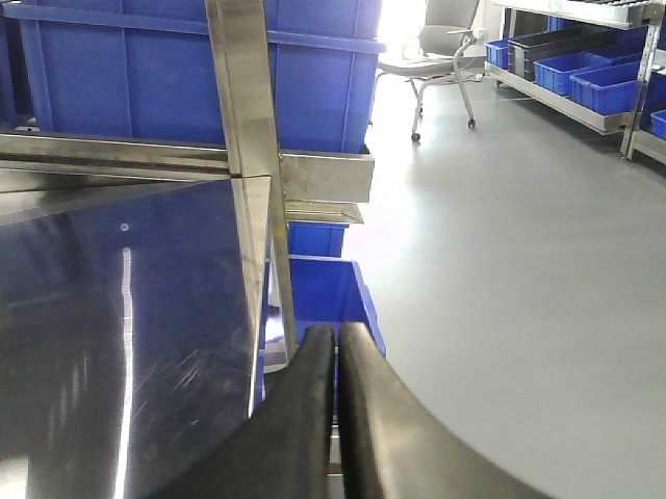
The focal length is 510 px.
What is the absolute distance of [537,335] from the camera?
1592mm

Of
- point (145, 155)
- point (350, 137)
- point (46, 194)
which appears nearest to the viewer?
point (46, 194)

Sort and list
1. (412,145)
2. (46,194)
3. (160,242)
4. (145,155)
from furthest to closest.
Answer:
(412,145) > (145,155) > (46,194) > (160,242)

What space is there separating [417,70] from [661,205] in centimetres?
160.5

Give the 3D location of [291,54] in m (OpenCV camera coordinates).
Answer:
(-0.055, -0.242, 0.702)

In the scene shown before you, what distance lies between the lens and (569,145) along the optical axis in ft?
10.353

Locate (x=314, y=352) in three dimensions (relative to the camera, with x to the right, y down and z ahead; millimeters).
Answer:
(-3, 23, 100)

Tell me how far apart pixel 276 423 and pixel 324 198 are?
0.684 metres

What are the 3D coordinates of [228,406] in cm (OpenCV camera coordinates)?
(-6.3, 10.6, 31.5)

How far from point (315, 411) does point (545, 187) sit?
9.071 ft

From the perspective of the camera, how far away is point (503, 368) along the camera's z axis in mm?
1469

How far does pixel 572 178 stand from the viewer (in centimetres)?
269.4

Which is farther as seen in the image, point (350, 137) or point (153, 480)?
point (350, 137)

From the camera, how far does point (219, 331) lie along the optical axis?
1.252ft

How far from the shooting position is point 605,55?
3.425 m

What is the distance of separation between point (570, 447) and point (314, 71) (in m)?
1.068

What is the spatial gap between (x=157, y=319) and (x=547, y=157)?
2.979 meters

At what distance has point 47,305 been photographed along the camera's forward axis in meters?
0.418

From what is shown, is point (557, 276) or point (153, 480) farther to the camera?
point (557, 276)

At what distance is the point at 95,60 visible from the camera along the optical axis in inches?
26.63

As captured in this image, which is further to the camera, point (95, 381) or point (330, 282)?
point (330, 282)

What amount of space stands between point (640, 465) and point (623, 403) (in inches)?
7.49

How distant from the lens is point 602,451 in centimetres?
121.2
